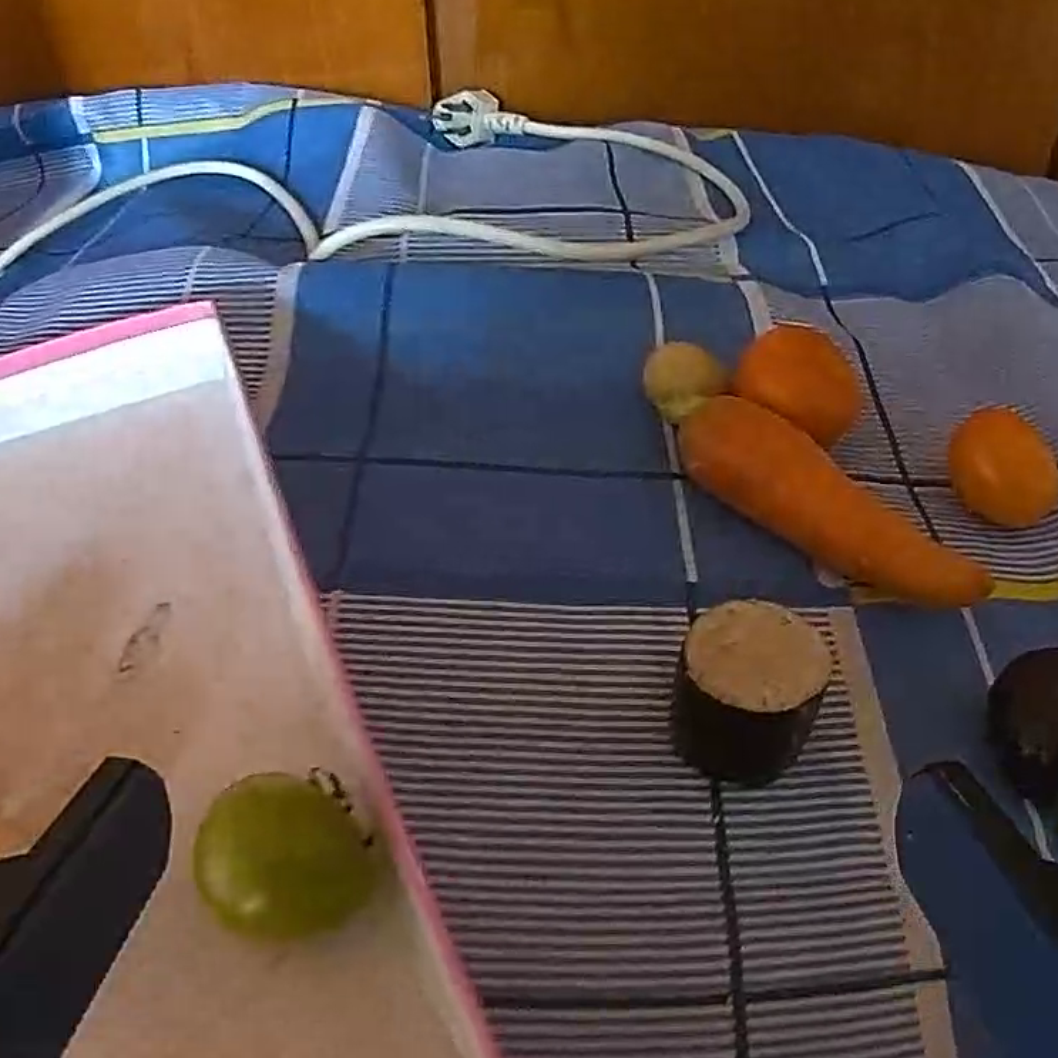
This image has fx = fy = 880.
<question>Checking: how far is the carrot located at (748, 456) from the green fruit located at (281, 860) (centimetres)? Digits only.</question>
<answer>16.3</answer>
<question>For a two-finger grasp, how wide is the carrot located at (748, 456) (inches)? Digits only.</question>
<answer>0.9</answer>
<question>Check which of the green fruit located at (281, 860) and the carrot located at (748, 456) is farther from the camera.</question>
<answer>carrot</answer>
